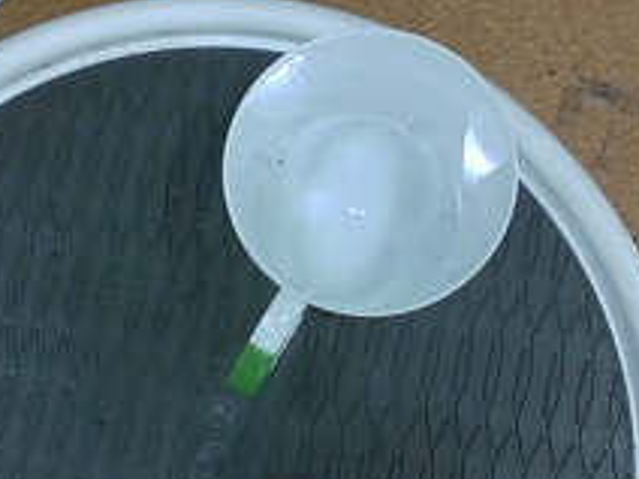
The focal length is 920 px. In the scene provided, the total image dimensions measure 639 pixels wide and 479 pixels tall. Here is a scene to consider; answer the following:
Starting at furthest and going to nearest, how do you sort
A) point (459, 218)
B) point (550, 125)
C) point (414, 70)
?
point (550, 125), point (459, 218), point (414, 70)

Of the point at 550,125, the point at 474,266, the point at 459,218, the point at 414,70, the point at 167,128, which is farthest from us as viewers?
the point at 550,125

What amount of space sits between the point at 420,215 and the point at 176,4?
10.7cm

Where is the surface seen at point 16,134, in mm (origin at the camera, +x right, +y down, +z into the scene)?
(-102, -35, 309)

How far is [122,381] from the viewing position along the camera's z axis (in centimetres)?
29.9

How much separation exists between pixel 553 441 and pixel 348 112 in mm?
125

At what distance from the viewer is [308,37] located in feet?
1.024

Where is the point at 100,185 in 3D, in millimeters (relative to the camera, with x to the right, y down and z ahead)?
(-73, -18, 309)

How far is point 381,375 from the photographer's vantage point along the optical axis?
0.302 m

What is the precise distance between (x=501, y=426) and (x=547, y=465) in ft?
0.061

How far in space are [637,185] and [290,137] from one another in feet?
0.870

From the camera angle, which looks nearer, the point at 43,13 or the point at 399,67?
the point at 399,67

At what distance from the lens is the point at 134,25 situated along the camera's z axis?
31.0 centimetres

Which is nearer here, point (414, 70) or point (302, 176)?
point (414, 70)

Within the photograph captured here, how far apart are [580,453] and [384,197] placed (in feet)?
0.339

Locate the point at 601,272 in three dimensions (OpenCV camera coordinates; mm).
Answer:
(91, 11, 303)

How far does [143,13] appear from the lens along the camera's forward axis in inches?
12.18

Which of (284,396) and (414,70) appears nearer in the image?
(414,70)

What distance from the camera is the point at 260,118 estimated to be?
0.823 ft

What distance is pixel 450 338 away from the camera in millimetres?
304

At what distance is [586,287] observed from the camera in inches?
12.05

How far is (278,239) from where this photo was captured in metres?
0.294

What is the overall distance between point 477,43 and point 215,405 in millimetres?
289
